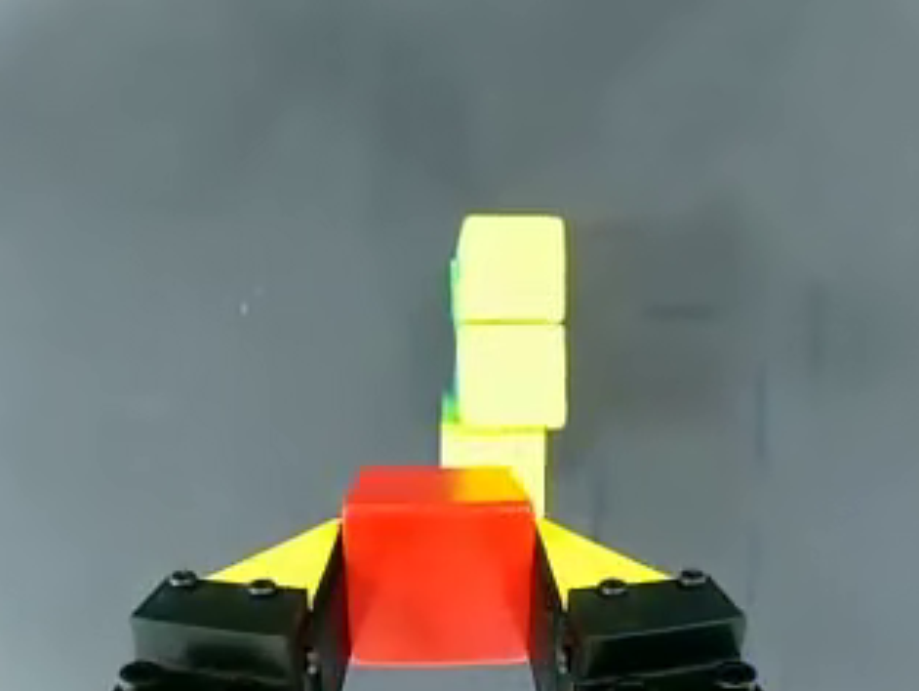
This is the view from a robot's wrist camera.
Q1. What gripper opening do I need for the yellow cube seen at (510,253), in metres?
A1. ~0.03 m

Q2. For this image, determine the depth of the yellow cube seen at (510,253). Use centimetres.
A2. ~18 cm

